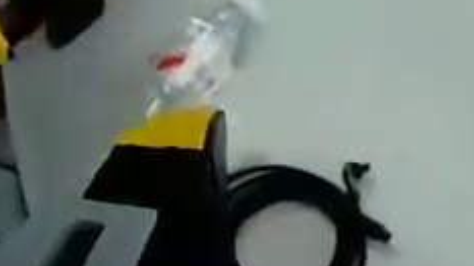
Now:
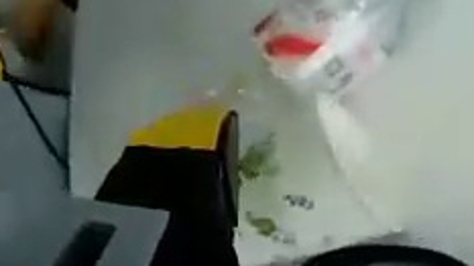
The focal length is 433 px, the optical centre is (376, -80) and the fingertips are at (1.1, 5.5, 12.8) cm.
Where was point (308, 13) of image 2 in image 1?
[179, 42]
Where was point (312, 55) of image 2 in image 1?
[183, 64]
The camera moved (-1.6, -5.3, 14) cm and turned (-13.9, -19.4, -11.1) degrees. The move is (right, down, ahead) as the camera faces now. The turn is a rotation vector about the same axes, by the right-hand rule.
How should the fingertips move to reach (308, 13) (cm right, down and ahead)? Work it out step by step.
Same point in image 1: (179, 42)
Lens distortion: too large to triangulate
Estimated depth ≈ 21.4 cm
Right of the camera ≈ -3.5 cm
Down from the camera ≈ 4.7 cm
Offset = (right, down, depth) - fingertips = (-3.5, 4.7, 21.4) - (1.1, 5.5, 12.8) = (-4.6, -0.8, 8.6) cm
Would closing now pinch that exact spot? no
